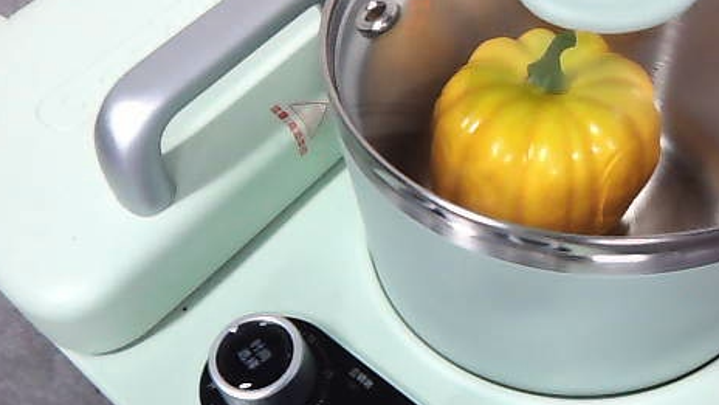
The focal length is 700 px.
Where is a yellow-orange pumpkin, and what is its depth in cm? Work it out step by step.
Location: (547, 131)
Edge pixels: (433, 117), (659, 141)
Size in the image = √((659 − 433)² + (141 − 117)²) = 227 px
Actual size ≈ 7.6 cm
Distance = focal length × actual size ÷ size in the image = 700 × 7.6 ÷ 227 = 23.4 cm
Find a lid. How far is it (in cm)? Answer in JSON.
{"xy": [411, 17], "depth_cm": 23.6}
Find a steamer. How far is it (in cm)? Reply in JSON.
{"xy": [566, 312], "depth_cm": 18.9}
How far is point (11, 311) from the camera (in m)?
0.351
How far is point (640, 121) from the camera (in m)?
0.229
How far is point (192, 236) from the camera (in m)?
0.259
